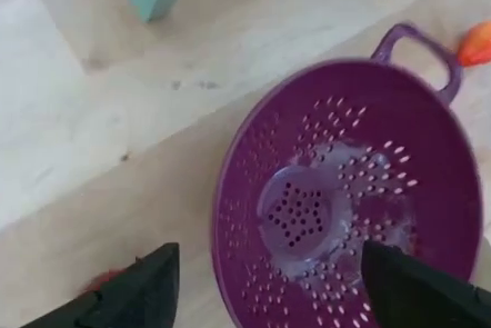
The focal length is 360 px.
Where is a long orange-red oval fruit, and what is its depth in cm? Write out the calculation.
Location: (489, 41)
Endpoints: (479, 25), (490, 61)
Size in pixels = √((490 - 479)² + (61 - 25)²) = 38 px
Real size ≈ 2.8 cm
Depth = focal length · real size / size in pixels = 360 · 2.8 / 38 = 26.5 cm
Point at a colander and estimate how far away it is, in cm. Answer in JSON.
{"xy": [350, 171], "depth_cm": 21.2}
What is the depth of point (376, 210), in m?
0.21
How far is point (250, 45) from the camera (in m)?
0.22
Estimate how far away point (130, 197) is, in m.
0.20
